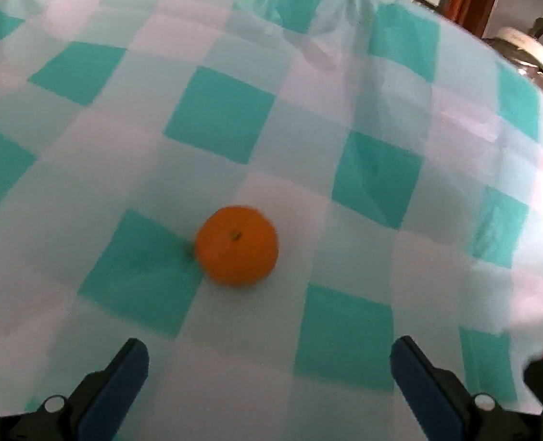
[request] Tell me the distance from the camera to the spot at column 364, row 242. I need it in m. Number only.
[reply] 0.18
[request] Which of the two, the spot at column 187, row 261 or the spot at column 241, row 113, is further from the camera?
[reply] spot at column 241, row 113
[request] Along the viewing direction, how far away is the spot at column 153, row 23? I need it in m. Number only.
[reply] 0.17
